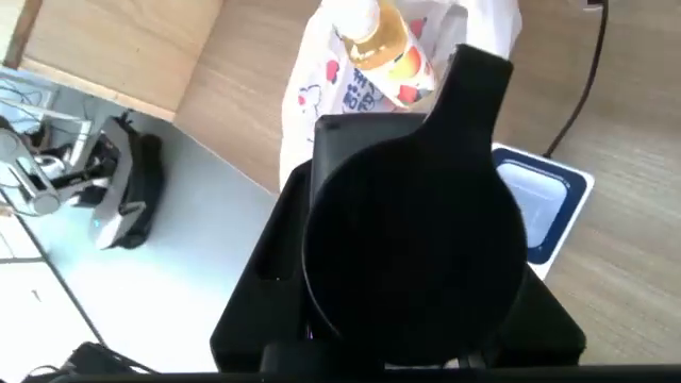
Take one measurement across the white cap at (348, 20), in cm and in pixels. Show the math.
Real size ~ 4.4 cm
Endpoints: (331, 20), (379, 20)
Apparent size = 379 - 331 = 48 px
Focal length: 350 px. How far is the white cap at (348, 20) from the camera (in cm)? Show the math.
Distance from the camera = focal length * real size / apparent size = 350 * 4.4 / 48 = 32.1 cm
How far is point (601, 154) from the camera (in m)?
0.347
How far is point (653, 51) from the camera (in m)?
0.337
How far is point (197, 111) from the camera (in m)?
0.672
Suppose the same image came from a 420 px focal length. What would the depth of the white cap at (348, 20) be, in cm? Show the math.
Distance from the camera = focal length * real size / apparent size = 420 * 4.4 / 48 = 38.5 cm
